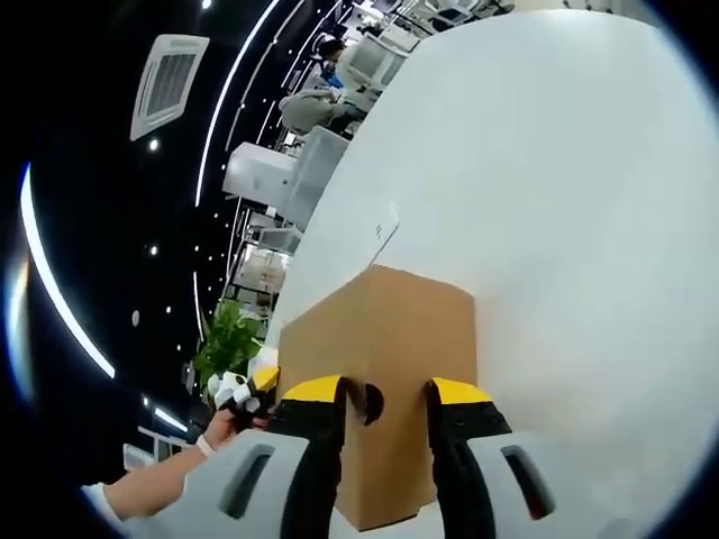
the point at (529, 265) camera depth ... 14.0 centimetres
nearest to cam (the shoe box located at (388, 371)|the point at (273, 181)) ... the shoe box located at (388, 371)
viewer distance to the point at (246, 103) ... 364.5 centimetres
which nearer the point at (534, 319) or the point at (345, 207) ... the point at (534, 319)
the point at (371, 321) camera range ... 11.7 centimetres
